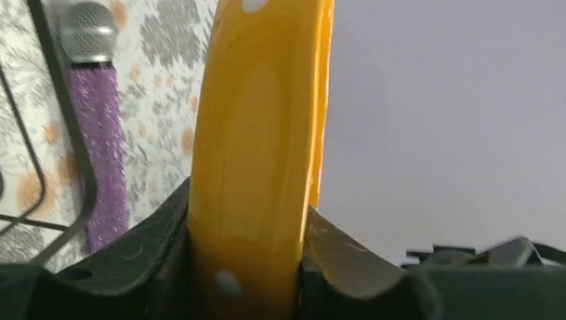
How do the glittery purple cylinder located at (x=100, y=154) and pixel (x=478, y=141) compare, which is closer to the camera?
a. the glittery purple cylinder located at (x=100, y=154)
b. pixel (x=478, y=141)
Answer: a.
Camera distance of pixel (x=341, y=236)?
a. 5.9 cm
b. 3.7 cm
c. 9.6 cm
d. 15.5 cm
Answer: c.
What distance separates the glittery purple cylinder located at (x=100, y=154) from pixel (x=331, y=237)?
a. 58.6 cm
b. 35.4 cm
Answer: b.
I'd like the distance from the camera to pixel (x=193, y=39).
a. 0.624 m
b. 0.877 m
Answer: a.
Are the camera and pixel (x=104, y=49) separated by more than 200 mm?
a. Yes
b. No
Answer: a.
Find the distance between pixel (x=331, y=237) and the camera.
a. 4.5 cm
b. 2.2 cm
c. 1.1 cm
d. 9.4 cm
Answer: d.
